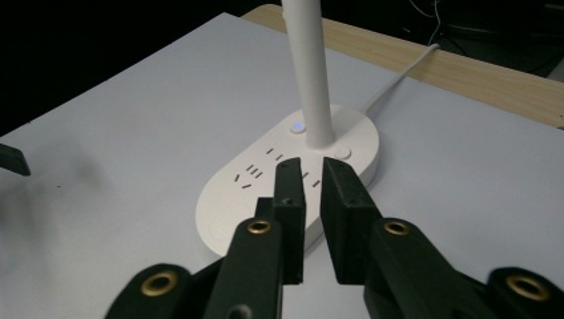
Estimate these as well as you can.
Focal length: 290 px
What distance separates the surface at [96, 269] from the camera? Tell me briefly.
10.2 inches, roughly.
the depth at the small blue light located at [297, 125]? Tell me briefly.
The depth is 10.8 inches.
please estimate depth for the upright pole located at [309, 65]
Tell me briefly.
7.5 inches.
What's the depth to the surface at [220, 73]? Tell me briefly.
I'd estimate 16.5 inches.
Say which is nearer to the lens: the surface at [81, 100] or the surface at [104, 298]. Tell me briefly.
The surface at [104, 298], I think.
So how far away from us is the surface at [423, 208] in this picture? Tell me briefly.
Estimated at 9.1 inches.
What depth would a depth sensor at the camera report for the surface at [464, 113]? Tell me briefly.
The camera is 11.2 inches from the surface at [464, 113].
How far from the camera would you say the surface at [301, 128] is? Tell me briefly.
Roughly 10.6 inches.
